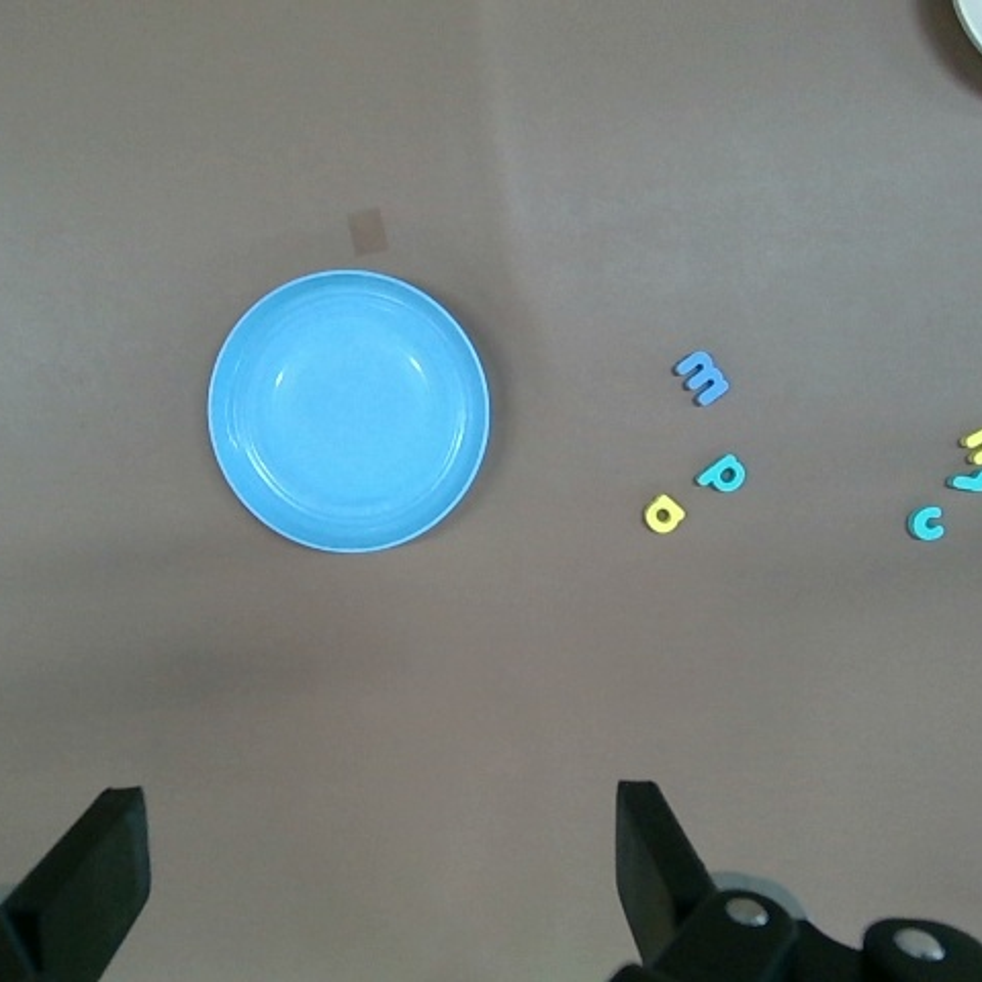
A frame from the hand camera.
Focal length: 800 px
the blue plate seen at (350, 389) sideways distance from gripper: 2 inches to the left
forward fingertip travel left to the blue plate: 17 inches
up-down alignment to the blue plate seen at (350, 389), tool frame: 4 inches up
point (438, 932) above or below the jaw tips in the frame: below
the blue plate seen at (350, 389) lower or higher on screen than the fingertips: higher
